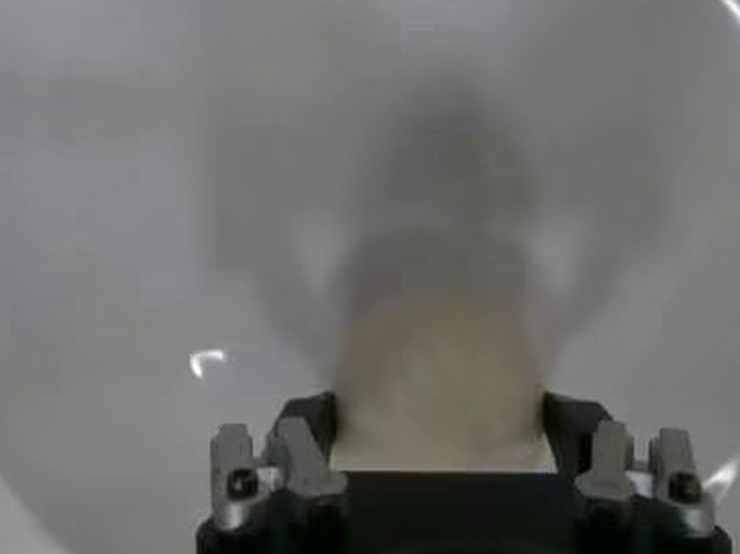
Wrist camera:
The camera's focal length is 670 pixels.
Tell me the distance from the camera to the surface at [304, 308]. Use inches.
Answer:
9.6 in
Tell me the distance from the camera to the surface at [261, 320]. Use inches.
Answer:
9.6 in
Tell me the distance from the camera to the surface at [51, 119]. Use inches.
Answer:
8.9 in
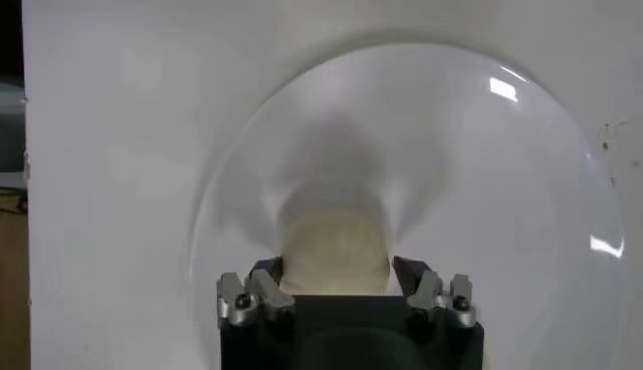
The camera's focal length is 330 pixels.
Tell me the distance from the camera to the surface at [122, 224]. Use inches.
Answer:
9.2 in
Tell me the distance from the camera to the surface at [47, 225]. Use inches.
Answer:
9.0 in
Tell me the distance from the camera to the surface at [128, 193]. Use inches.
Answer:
9.2 in
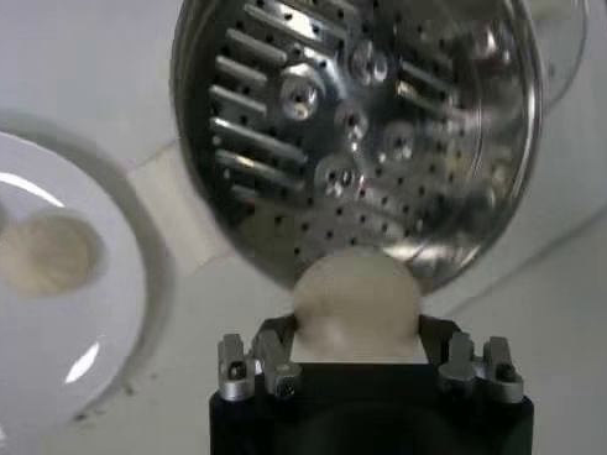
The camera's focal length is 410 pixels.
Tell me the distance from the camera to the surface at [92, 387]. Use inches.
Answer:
18.4 in
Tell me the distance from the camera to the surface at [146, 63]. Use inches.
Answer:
17.5 in
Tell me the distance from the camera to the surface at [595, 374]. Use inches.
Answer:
16.1 in
